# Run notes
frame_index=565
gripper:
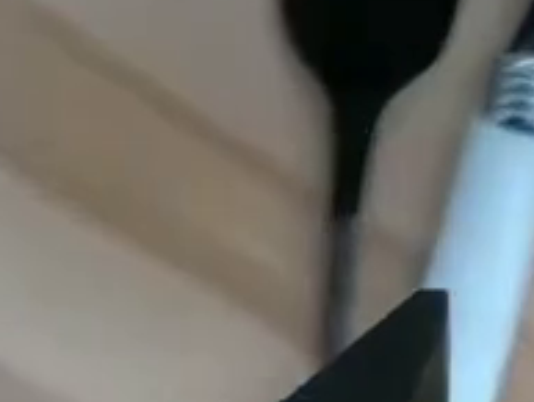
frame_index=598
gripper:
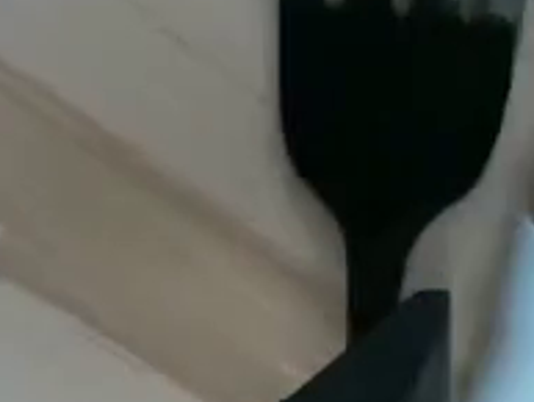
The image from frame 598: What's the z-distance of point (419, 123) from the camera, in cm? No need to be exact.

10

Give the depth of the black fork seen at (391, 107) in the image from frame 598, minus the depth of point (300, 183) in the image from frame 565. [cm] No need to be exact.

-3

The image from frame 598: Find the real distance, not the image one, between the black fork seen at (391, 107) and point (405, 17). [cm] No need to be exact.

1

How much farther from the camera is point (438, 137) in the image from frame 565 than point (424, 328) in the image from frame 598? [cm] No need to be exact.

4

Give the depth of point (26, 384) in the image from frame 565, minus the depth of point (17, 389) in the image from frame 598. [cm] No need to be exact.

3

